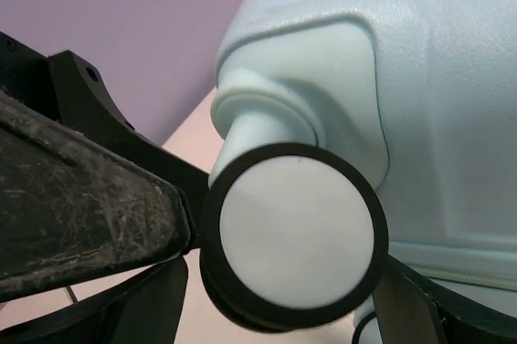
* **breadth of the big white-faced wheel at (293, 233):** 2.1 in
